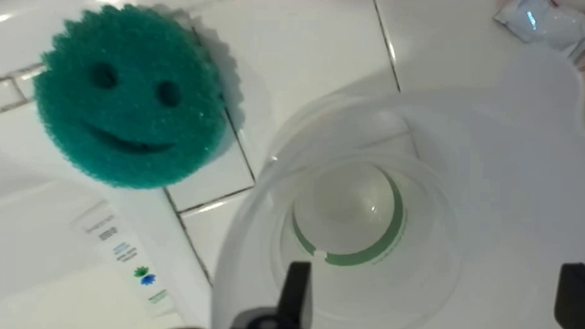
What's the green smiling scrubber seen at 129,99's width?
Roughly 9.3 cm
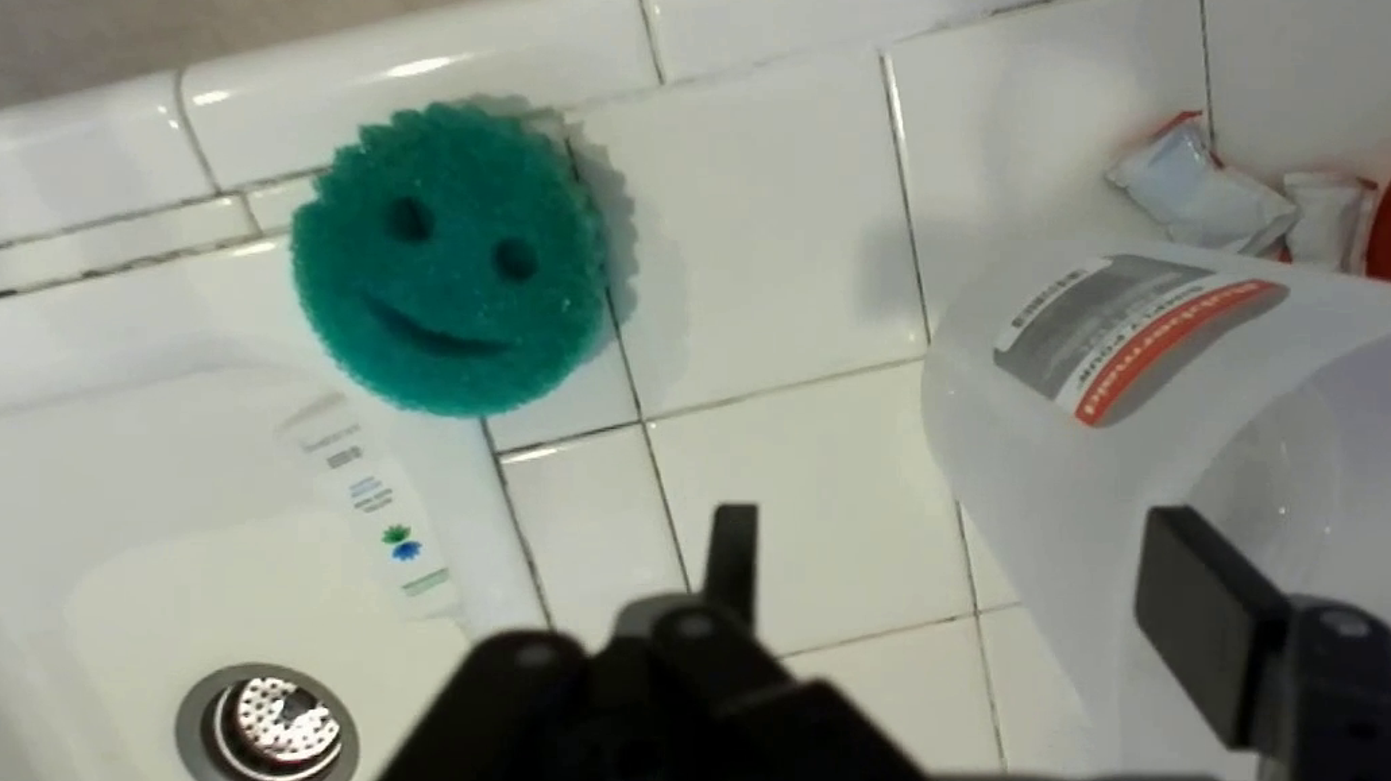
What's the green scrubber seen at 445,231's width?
Roughly 9.5 cm
